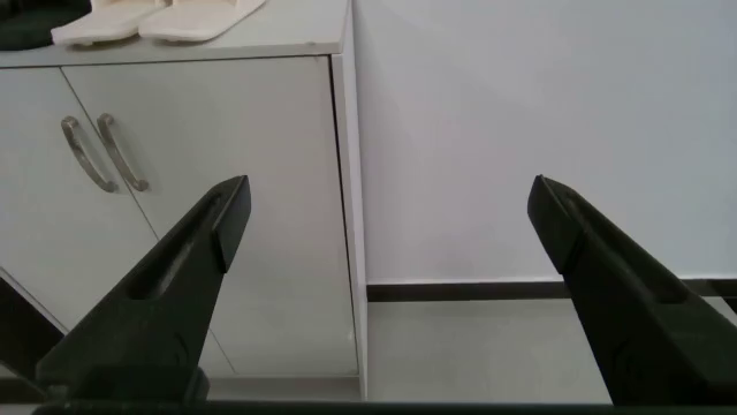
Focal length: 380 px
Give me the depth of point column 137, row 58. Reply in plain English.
12.1 in, roughly.
